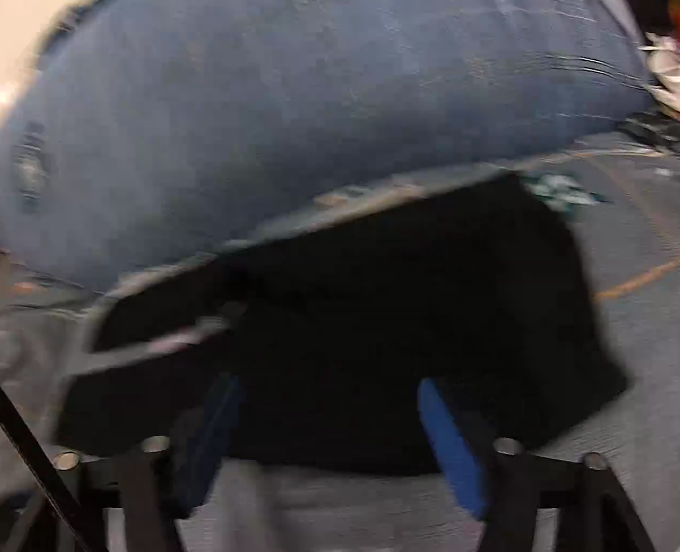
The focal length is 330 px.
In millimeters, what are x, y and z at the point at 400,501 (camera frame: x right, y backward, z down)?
(39, -169, 139)

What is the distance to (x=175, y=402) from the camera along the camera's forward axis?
0.258 meters

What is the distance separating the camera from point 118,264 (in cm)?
49.6

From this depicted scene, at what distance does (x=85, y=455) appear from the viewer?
252 mm

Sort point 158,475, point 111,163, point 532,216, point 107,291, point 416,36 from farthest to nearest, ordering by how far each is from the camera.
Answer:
1. point 107,291
2. point 111,163
3. point 416,36
4. point 532,216
5. point 158,475

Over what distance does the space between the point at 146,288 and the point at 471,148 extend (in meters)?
0.489

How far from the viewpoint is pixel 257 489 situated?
0.196 metres

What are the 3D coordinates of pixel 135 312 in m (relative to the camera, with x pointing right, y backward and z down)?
(-0.276, -0.387, 0.047)

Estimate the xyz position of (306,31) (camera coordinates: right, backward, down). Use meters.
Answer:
(-0.038, -0.327, -0.303)

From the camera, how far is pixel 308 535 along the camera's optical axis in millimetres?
173

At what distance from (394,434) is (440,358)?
0.188ft

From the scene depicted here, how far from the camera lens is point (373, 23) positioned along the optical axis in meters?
0.319

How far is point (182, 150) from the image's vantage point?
40.1cm

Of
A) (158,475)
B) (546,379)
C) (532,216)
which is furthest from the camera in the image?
(532,216)

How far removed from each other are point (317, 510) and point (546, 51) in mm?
562

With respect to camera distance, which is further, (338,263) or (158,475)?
(338,263)

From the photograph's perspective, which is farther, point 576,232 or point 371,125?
point 371,125

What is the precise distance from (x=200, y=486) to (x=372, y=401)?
15.2 cm

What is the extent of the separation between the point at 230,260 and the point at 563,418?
0.983 ft

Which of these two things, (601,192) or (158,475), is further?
(601,192)

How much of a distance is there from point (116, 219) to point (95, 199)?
0.054 m

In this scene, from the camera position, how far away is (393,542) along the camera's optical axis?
0.154 m

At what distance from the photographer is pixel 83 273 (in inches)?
19.70
